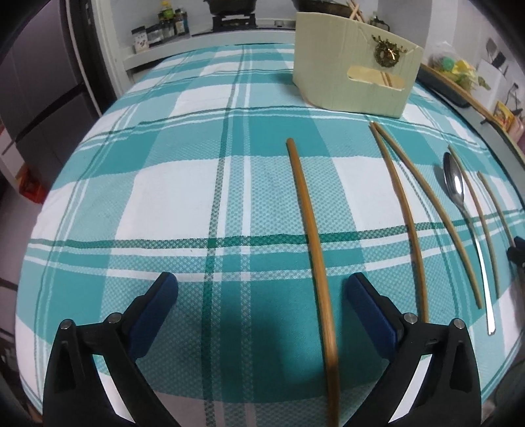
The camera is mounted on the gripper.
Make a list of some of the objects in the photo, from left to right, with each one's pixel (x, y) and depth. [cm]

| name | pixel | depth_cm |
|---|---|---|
| wooden chopstick | [325, 311] | 9.7 |
| wooden chopstick | [423, 310] | 8.9 |

